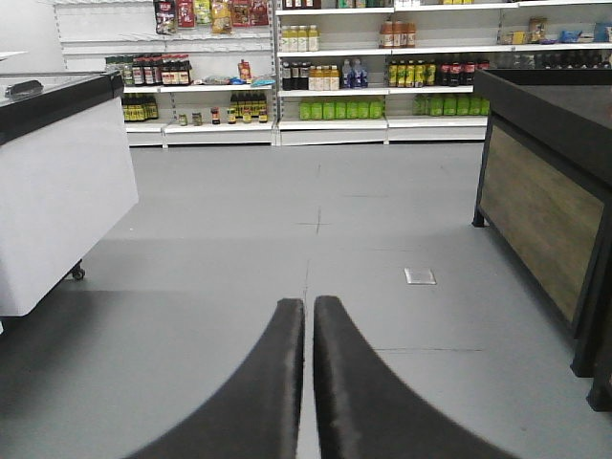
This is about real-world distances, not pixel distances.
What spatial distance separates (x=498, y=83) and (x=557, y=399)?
1148mm

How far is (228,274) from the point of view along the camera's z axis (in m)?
2.021

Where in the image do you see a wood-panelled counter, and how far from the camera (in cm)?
(535, 209), 167.6 cm

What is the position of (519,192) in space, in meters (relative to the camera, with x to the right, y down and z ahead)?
(0.831, -0.084, 1.824)

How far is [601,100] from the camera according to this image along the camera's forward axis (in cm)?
148.0

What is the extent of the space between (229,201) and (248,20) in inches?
73.79

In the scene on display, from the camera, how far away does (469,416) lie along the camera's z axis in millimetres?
1287

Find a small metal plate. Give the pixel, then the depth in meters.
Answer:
(421, 275), 1.972 meters

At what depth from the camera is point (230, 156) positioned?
12.101 feet

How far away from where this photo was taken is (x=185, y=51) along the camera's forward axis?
159.39 inches

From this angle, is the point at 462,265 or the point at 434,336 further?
the point at 462,265

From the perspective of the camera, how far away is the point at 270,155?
3.682 meters

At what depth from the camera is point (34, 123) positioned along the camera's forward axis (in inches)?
49.17

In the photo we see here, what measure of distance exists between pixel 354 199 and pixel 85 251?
1.627 metres

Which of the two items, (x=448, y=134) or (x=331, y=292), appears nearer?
(x=331, y=292)

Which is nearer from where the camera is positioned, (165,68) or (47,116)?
(47,116)

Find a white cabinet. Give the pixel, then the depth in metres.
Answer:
(56,209), 1.366 metres

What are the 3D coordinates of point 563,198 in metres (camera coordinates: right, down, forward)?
(0.803, -0.050, 1.467)

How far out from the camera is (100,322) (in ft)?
5.672

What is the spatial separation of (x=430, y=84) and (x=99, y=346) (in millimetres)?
3209
